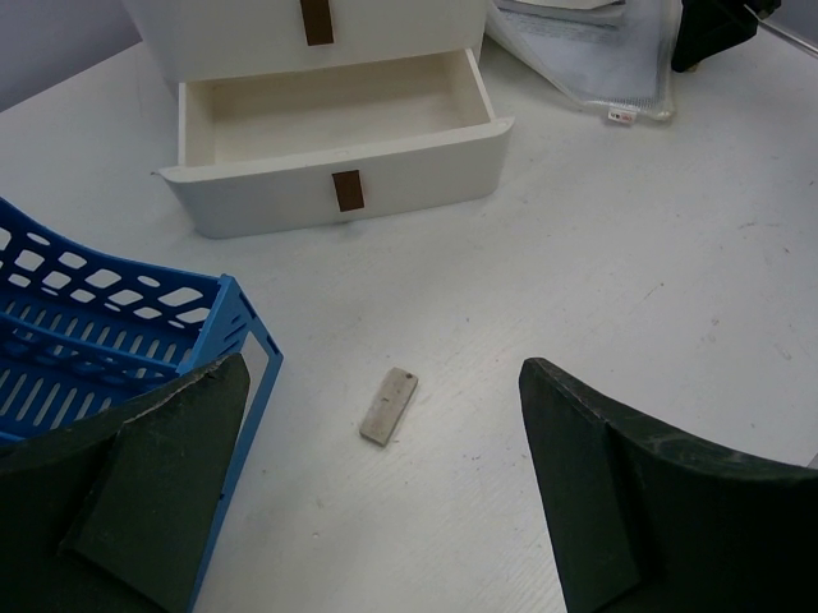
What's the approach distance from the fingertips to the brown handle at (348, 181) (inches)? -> 9.3 in.
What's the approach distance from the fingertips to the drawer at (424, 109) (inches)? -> 14.5 in.
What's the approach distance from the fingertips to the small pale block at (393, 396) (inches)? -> 3.9 in.
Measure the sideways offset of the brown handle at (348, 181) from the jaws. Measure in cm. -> Left 3.5 cm.
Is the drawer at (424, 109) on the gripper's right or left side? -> Right.
